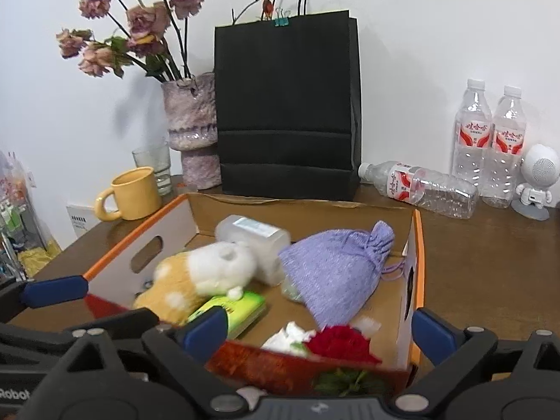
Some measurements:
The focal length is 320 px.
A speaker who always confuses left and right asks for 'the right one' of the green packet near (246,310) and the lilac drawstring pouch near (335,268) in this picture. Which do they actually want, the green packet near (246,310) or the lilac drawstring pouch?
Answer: The green packet.
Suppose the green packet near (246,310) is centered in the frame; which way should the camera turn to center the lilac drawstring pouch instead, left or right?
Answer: Right.
